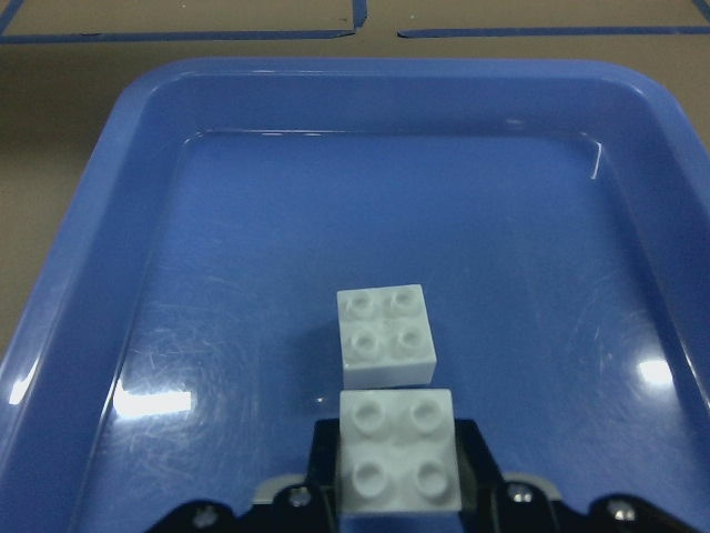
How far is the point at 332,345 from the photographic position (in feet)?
0.660

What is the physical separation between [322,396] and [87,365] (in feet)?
0.277

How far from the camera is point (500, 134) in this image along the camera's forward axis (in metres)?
0.273

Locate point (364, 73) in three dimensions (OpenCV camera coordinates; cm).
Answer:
(0.4, -9.5, 25.5)

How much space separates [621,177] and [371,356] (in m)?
0.160

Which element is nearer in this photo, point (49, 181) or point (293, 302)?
point (293, 302)

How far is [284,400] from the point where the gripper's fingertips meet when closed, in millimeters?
48

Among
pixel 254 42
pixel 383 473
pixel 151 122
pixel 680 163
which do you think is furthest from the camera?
pixel 254 42

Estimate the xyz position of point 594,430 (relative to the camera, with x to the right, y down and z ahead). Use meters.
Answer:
(0.083, 0.058, 0.182)

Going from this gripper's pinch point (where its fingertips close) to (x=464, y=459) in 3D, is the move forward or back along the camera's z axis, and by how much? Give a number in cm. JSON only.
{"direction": "back", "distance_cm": 2.3}

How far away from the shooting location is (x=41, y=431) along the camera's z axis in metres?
0.161

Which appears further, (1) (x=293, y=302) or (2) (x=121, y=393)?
(1) (x=293, y=302)

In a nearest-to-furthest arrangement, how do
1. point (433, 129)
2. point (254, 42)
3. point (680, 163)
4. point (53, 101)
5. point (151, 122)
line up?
point (680, 163), point (151, 122), point (433, 129), point (53, 101), point (254, 42)

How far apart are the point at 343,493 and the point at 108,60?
0.299 metres

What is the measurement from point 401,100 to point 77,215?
15.9 centimetres

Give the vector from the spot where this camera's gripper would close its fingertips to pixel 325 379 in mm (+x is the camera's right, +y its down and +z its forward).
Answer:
(-24, -16, 33)

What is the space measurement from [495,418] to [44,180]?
0.237 meters

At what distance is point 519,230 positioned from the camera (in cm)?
23.5

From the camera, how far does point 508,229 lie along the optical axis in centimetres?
23.6

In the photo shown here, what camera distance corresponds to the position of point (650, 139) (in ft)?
0.773

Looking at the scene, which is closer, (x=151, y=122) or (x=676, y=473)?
(x=676, y=473)

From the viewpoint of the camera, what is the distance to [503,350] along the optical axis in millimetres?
200

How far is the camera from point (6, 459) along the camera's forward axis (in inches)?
5.84

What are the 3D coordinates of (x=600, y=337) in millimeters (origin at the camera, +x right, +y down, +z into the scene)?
(96, 28, 203)

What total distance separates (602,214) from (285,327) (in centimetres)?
15.5

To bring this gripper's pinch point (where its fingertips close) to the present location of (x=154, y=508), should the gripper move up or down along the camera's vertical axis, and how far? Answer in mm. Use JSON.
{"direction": "down", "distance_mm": 20}

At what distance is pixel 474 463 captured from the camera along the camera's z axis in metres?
0.130
